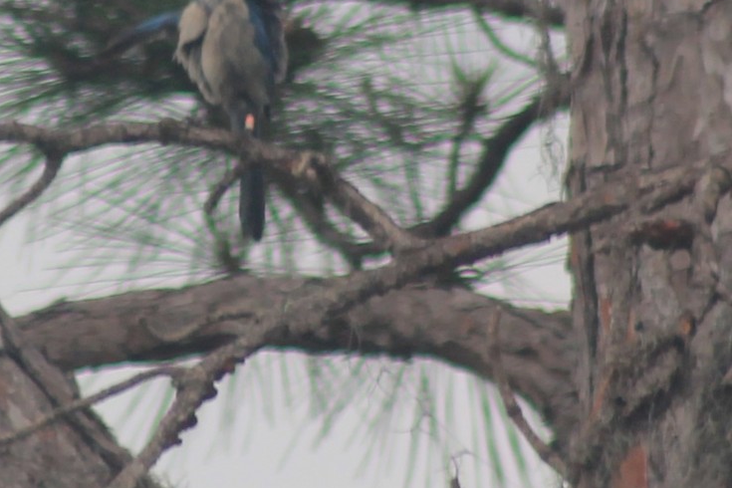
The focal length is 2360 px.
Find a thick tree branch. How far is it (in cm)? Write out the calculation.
Pixel: (338, 333)
Edge pixels: (22, 319), (572, 347)
Span in the image = √((572 − 22)² + (347 − 319)²) = 551 px
Real span ≈ 47.1 cm
Distance = focal length × real span / span in the image = 2360 × 47.1 / 551 = 201.7 cm
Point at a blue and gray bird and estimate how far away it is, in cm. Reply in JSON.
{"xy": [228, 54], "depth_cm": 233.1}
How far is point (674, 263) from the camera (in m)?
1.578
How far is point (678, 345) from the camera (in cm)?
153.4
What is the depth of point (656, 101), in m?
1.627
